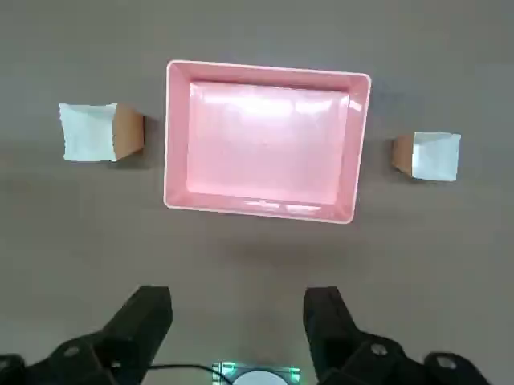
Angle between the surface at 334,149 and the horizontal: 2 deg
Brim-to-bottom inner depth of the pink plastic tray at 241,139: 94 millimetres
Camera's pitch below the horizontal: 79 deg
